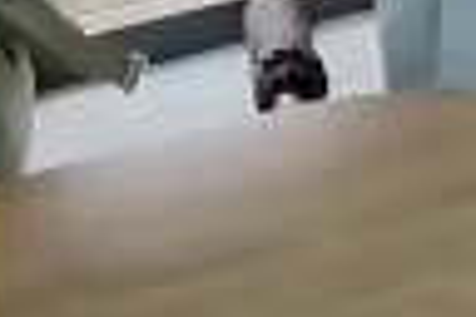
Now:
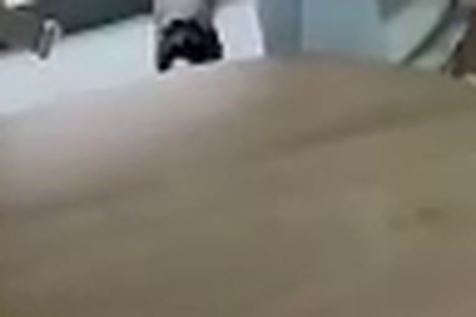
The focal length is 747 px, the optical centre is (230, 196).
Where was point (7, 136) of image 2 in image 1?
[99, 184]
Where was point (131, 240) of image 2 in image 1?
out of view
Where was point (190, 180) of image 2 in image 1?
[333, 242]
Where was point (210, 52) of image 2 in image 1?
[318, 86]
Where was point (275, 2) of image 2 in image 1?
[404, 29]
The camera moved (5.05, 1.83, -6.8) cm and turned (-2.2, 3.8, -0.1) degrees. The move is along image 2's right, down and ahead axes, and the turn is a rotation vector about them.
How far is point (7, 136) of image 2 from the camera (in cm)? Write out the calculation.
Match in image 1: (99, 184)
Lens distortion: too large to triangulate
Estimated depth ~ 54.1 cm
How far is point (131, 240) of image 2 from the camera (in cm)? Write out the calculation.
Match in image 1: out of view, so can't triangulate
Estimated depth ~ 41.0 cm
